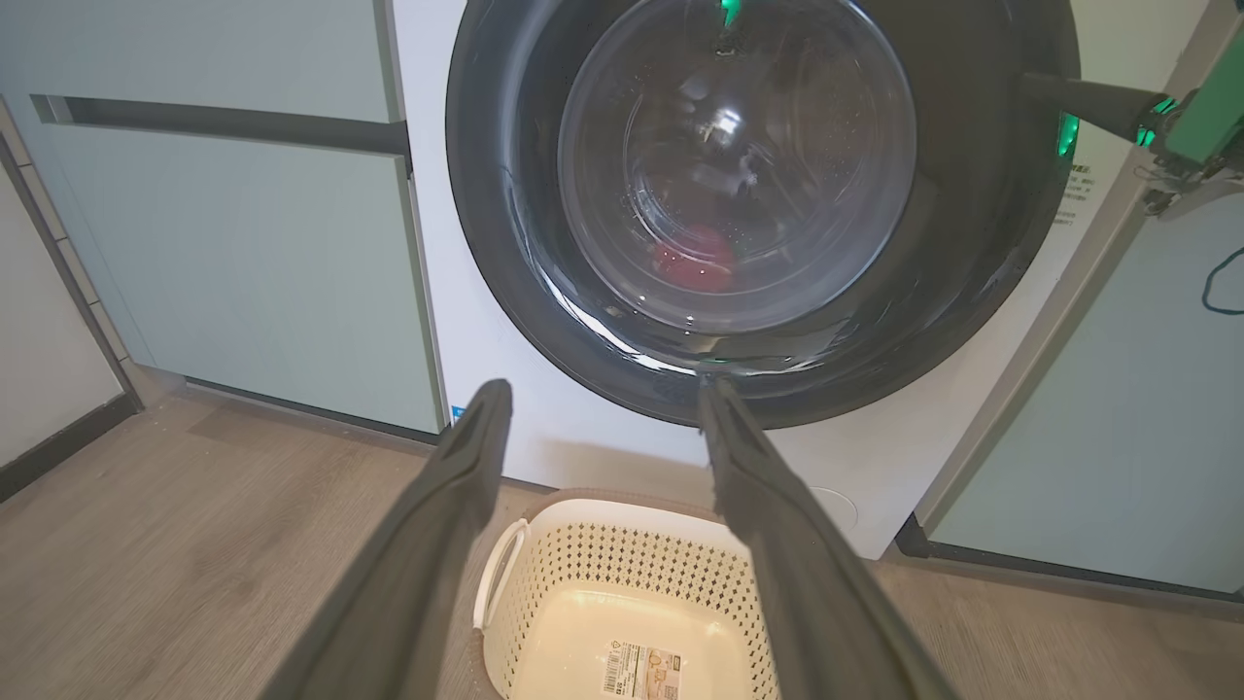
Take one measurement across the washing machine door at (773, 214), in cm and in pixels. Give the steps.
True size ≈ 47.3 cm
Endpoints: (461, 214), (1053, 214)
Size in pixels = 1053 − 461 = 592 px
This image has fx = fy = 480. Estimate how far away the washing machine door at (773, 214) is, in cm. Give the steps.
Depth = focal length × true size ÷ size in pixels = 480 × 47.3 ÷ 592 = 38.4 cm
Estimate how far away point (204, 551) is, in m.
0.626
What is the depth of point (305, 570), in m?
0.608
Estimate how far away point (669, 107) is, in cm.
41.0
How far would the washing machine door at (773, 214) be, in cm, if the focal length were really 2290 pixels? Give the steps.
Depth = focal length × true size ÷ size in pixels = 2290 × 47.3 ÷ 592 = 183.0 cm
